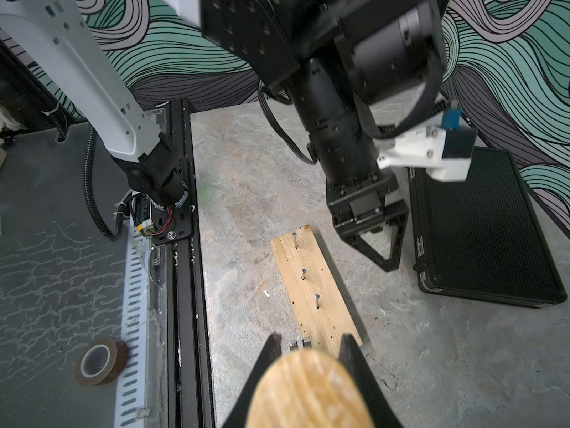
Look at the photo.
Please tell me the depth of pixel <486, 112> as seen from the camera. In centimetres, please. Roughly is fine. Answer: 61 cm
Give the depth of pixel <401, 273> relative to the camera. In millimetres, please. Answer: 427 mm
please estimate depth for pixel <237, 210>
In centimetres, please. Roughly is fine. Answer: 51 cm
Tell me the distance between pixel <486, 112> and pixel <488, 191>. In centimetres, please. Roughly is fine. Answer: 32 cm
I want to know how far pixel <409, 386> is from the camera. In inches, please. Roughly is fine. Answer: 14 in
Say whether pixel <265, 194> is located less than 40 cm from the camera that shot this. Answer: no
